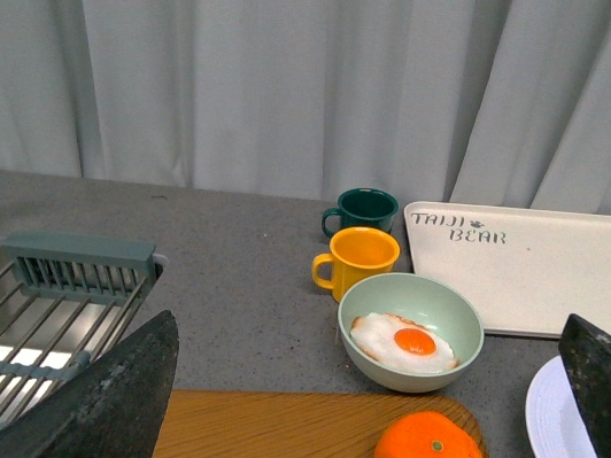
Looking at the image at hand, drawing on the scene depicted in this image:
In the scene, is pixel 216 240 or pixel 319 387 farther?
pixel 216 240

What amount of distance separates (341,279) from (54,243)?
383 millimetres

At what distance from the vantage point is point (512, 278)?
0.569 m

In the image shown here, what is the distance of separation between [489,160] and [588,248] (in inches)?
7.36

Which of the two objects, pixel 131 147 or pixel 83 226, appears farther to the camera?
pixel 131 147

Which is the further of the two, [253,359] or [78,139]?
[78,139]

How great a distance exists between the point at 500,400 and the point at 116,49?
63.4cm

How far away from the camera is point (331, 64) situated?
626 millimetres

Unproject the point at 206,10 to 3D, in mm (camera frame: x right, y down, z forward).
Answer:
(-128, -282, 603)

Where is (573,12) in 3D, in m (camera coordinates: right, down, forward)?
(0.327, -0.264, 0.550)

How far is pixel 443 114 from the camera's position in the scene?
0.625 meters

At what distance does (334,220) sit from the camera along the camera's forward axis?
2.049 feet

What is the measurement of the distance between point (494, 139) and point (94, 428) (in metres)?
0.656

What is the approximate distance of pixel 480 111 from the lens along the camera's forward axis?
2.017 feet

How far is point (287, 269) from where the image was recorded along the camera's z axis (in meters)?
0.574

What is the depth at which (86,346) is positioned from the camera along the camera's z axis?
1.797ft

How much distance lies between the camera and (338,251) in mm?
510

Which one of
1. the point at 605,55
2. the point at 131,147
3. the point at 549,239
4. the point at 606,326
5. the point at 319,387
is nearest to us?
the point at 319,387

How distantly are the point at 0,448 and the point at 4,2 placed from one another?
0.746m

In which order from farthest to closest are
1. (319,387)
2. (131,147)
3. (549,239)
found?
1. (131,147)
2. (549,239)
3. (319,387)

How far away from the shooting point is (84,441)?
6.7cm

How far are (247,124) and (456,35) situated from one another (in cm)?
30.7

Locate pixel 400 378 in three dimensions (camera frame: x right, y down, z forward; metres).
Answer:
(0.078, 0.123, 0.370)
